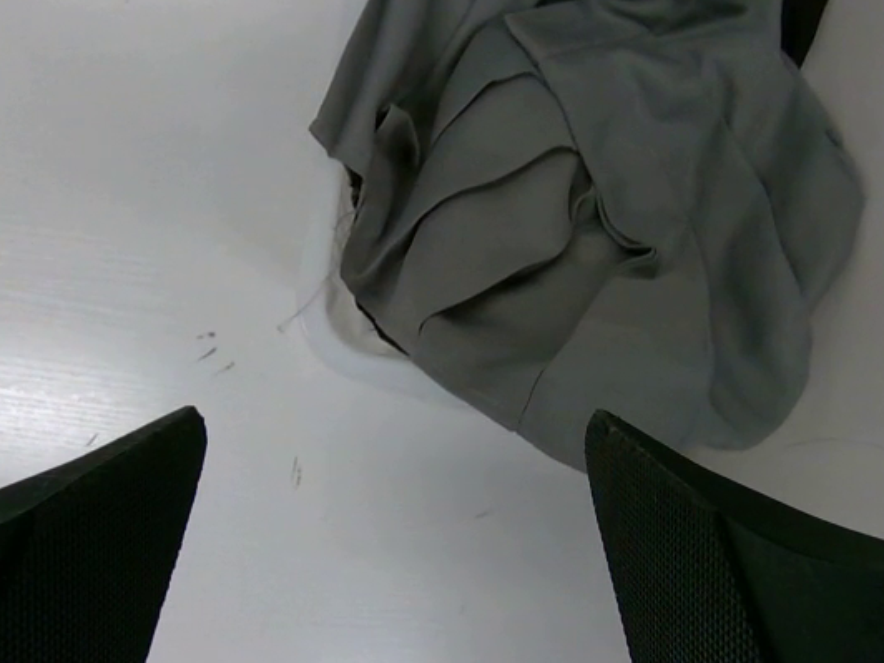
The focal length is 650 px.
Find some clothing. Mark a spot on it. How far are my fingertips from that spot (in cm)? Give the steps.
Where the fingertips would meet: at (392, 423), depth: about 14.9 cm
Clothing: at (604, 195), depth: about 38.4 cm
Forward = object depth - fingertip depth = 38.4 - 14.9 = 23.5 cm
Right of the fingertips: about 11.5 cm
Down from the fingertips: about -10.4 cm
Distance = sqrt(forward^2 + right^2 + down^2) = sqrt(23.5^2 + 11.5^2 + (-10.4)^2) = 28.2 cm
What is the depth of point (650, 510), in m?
0.105
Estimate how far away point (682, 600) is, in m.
0.093
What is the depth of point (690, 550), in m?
0.090
